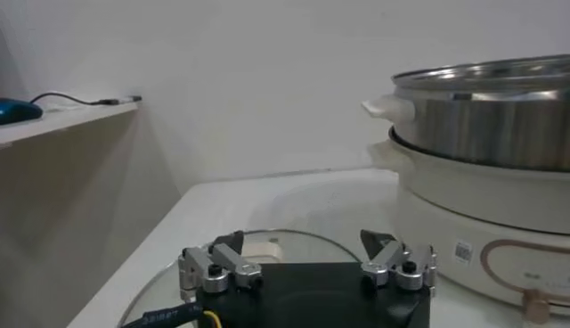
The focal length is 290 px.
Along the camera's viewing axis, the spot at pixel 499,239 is 26.2 centimeters out.
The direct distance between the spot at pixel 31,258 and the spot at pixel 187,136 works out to 60.9 centimeters.
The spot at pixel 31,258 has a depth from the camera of 82.5 centimeters.
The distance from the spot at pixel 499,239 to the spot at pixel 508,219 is 2.1 centimeters.
